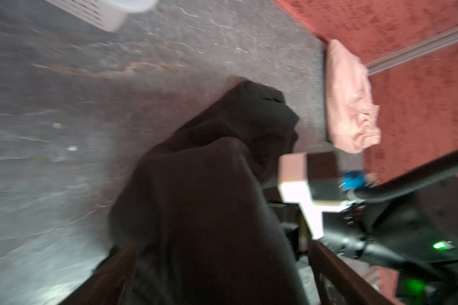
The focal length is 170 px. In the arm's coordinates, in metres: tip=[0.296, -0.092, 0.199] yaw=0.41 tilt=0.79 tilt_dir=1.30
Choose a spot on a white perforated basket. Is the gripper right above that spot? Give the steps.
White perforated basket: pixel (105, 13)
Where the gripper would land: (150, 205)
Error right in the image ≈ -0.067 m
Error up in the image ≈ 0.205 m
Image right, in the arm's axes = (cos(yaw), sin(yaw)) = (cos(0.41), sin(0.41)) = (0.917, 0.399)
Image up, in the arm's axes = (-sin(yaw), cos(yaw)) = (-0.399, 0.917)
Move = error right × image right + error up × image up = -0.067 × (0.917, 0.399) + 0.205 × (-0.399, 0.917) = (-0.143, 0.161) m
Target = tip + move = (0.296, -0.092) + (-0.143, 0.161) = (0.153, 0.069) m
Distance to move = √((-0.143)² + 0.161²) = 0.215 m
Lined up (within 0.02 m)? 0.215 ≥ 0.02, so no
